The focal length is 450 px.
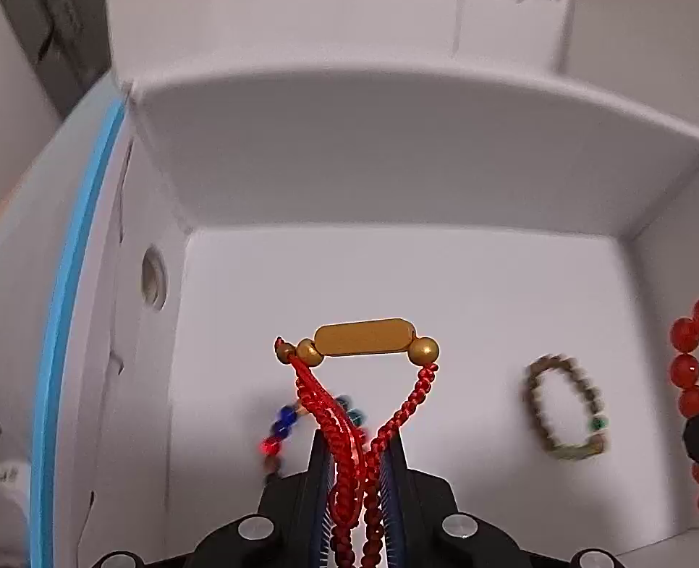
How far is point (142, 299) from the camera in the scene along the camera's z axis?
0.675 ft

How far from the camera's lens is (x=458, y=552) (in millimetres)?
63

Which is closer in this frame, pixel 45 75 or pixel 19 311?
pixel 19 311

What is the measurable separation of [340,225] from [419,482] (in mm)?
213

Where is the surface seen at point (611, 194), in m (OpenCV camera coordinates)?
(0.172, -0.064, 0.255)

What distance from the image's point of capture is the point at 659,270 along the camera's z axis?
26.5 cm

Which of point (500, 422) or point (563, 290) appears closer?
point (500, 422)

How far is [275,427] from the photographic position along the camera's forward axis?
22.1 cm

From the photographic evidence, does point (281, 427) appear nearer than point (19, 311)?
Yes

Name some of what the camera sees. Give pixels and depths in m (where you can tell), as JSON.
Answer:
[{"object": "gold bar", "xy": [365, 338], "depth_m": 0.118}, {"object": "olive-brown bead bracelet", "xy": [566, 407]}]

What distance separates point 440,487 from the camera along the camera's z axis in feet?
0.284

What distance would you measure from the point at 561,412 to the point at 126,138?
10.77 inches

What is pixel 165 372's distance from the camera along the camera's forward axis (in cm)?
22.8

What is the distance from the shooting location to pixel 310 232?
0.922 feet

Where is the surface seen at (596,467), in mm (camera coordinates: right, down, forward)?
(149, 105, 221)

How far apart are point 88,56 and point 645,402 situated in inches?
28.94

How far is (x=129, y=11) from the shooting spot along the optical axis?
17.0 centimetres

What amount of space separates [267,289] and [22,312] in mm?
197
